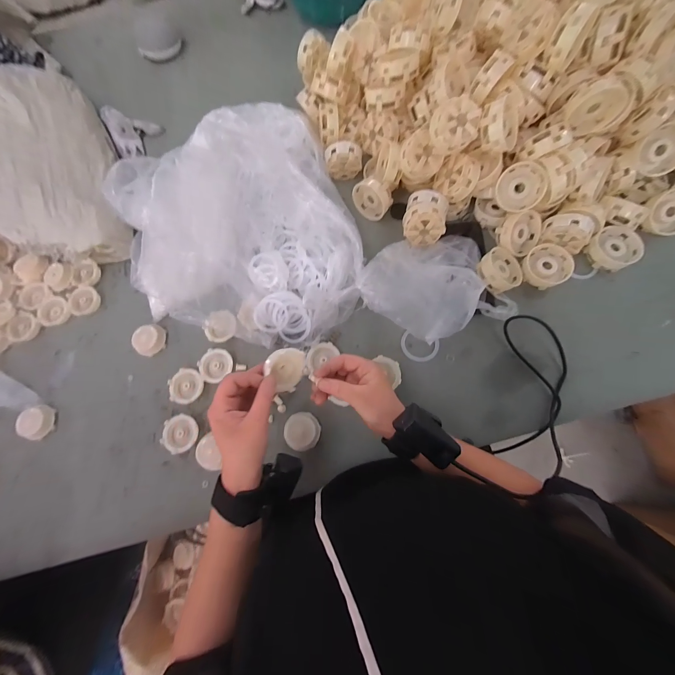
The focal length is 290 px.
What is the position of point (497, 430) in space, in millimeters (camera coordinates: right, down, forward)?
(235, 136, 431)

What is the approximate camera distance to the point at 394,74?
1.539 ft

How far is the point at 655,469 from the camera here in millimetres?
1018

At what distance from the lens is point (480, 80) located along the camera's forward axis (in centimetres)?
42.8

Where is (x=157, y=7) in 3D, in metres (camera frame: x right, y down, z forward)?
(-0.430, -0.789, 0.701)

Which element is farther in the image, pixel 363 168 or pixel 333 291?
pixel 363 168

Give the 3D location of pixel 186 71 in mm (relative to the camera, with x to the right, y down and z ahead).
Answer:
(-356, -630, 693)

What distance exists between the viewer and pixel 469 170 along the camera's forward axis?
0.442 meters

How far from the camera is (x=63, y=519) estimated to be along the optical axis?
0.446 m

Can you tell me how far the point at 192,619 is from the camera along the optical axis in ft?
0.952

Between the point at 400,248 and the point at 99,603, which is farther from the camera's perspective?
the point at 99,603

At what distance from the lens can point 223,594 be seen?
29.5cm

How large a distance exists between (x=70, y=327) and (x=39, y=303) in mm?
79

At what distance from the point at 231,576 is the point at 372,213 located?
0.554 meters

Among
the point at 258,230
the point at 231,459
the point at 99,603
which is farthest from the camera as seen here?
the point at 99,603

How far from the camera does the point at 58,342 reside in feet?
1.718

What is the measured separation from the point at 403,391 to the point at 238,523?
289 mm

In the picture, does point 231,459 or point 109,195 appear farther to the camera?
point 109,195

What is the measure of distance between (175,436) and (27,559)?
263mm

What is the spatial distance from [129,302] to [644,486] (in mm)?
1669

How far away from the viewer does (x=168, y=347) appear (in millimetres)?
507

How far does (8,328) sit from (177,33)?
29.05 inches

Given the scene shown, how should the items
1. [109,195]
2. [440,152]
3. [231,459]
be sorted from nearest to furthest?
[231,459]
[109,195]
[440,152]
